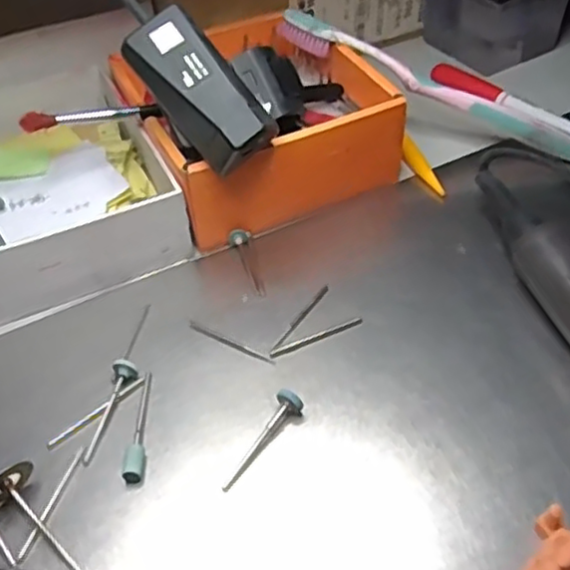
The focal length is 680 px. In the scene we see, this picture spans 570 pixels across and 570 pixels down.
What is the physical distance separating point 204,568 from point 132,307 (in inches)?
4.98

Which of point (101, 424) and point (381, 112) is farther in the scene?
point (381, 112)

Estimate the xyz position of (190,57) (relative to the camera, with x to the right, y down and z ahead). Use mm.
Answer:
(-39, -94, 280)

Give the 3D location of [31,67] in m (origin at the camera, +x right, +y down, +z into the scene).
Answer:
(-0.141, -0.121, 0.379)

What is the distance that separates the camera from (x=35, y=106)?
383mm

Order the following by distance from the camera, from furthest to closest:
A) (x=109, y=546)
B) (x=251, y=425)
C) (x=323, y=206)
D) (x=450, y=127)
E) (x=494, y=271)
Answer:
(x=450, y=127), (x=323, y=206), (x=494, y=271), (x=251, y=425), (x=109, y=546)

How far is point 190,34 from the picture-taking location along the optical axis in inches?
11.11

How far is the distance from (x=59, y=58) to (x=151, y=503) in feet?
0.848

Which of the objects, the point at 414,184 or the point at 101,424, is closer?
the point at 101,424

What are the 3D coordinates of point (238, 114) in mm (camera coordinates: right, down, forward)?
(-19, -69, 275)

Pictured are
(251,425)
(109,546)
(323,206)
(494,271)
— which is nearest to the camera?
(109,546)

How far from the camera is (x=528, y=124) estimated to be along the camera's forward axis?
365 millimetres

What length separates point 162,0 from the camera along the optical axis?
0.391 metres

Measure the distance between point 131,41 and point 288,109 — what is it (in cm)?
7.9

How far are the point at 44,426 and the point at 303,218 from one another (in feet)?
0.531

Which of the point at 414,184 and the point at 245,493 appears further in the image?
the point at 414,184

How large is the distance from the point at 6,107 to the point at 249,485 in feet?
0.850

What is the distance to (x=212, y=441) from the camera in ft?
0.848

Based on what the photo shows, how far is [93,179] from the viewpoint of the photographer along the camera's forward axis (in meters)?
0.341

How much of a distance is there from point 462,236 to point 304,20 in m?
0.145

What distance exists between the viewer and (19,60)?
0.378 metres

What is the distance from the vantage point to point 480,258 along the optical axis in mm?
317

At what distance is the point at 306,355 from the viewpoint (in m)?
0.284
